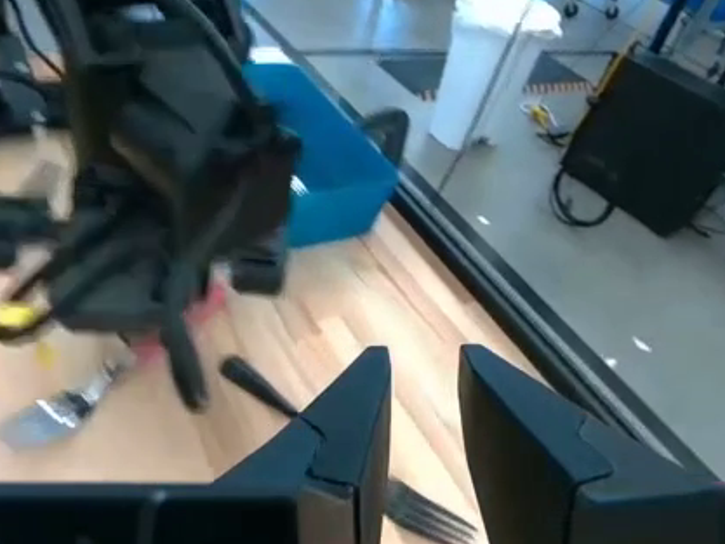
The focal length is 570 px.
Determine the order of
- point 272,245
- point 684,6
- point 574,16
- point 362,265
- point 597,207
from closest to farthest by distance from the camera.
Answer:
1. point 272,245
2. point 362,265
3. point 597,207
4. point 684,6
5. point 574,16

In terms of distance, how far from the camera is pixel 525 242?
2111 millimetres

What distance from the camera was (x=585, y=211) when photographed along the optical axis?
2332 millimetres

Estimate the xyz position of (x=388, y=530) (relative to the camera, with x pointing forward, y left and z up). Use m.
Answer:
(0.348, -0.016, -0.161)

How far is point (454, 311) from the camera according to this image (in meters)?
0.509

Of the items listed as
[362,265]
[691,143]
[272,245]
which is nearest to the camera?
[272,245]

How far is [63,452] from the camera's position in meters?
0.343

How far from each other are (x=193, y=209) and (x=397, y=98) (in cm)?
266.4

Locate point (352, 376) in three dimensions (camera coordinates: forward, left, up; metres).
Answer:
(0.088, 0.002, -0.016)

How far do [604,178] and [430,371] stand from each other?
219.0cm

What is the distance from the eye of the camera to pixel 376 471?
77 mm

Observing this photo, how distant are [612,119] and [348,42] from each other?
1549 mm

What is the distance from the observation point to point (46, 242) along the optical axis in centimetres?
33.4

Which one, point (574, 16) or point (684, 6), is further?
point (574, 16)

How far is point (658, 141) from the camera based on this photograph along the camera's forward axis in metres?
2.172

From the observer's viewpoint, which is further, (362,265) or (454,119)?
(454,119)

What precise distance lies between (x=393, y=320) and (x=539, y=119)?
2745 mm

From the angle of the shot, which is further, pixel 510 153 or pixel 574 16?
pixel 574 16

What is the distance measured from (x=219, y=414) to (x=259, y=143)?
220mm

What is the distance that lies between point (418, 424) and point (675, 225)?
2262 mm

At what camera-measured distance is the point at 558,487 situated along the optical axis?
65 mm

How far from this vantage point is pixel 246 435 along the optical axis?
1.235ft

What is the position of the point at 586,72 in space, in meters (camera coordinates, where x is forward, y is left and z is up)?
(3.594, -1.457, 1.297)
